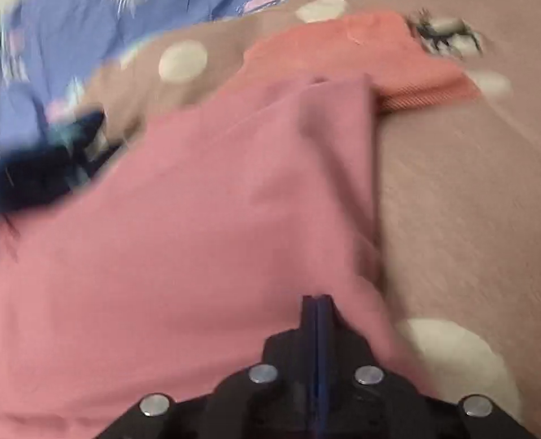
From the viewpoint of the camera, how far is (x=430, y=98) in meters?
0.15

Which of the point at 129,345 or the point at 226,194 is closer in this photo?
the point at 129,345

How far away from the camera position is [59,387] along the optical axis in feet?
0.41

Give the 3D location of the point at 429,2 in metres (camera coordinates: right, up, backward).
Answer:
(0.187, 0.272, -0.333)

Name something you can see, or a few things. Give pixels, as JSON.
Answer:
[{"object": "coral cloth", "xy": [373, 58]}]

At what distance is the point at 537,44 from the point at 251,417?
39.6cm

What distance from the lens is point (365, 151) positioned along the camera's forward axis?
0.419ft

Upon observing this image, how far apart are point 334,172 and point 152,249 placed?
86 mm

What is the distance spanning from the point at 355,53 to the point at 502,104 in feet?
0.49

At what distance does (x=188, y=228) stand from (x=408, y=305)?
94 millimetres

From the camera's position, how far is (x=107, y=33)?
0.72 metres

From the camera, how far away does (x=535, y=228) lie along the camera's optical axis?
0.273 feet

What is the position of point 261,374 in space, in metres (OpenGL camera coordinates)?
(-0.003, -0.039, -0.081)

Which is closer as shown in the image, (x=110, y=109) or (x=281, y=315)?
(x=281, y=315)

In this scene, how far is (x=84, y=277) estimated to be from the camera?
0.539 ft

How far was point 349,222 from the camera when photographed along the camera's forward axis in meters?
0.11

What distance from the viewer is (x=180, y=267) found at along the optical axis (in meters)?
0.13

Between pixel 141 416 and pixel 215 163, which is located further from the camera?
pixel 215 163
